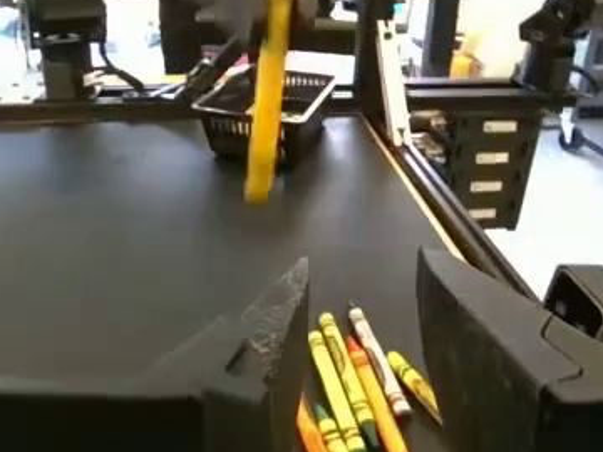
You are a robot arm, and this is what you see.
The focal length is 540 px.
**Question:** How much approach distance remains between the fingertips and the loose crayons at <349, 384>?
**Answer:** 5.1 inches

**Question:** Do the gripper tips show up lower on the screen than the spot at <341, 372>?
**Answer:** No

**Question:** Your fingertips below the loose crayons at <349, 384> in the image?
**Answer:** No

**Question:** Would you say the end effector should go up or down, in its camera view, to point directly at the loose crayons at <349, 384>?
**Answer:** Down

